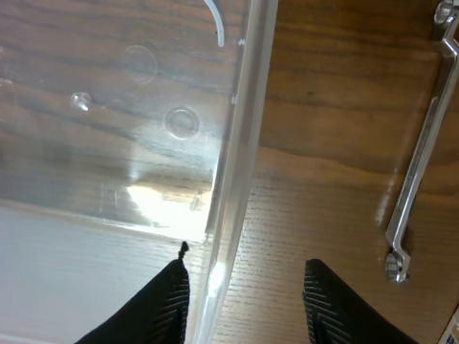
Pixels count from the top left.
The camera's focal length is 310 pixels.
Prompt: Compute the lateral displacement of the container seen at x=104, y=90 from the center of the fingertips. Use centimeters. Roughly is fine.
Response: left: 8

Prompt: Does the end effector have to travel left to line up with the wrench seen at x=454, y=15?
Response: No

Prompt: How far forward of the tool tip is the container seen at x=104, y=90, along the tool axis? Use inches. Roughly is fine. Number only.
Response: 4

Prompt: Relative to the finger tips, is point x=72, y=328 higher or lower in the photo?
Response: Lower

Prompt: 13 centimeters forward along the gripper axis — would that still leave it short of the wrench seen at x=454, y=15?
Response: No

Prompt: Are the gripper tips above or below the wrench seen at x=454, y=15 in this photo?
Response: Below

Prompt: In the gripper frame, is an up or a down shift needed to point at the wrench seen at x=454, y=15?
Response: up

